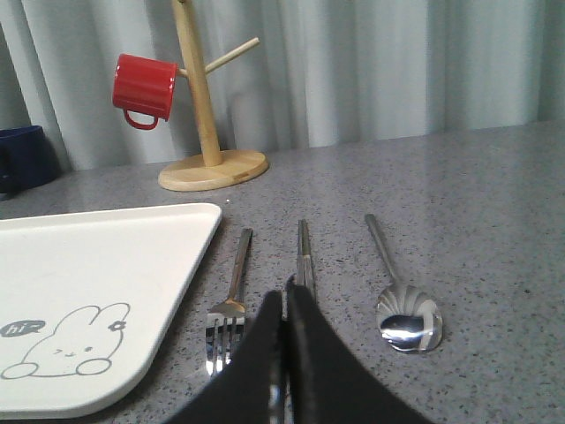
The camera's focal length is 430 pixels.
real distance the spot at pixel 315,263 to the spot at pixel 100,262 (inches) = 7.5
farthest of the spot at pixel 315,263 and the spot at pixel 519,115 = spot at pixel 519,115
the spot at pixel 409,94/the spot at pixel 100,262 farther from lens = spot at pixel 409,94
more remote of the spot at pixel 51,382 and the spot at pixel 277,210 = spot at pixel 277,210
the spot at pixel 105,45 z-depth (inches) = 25.5
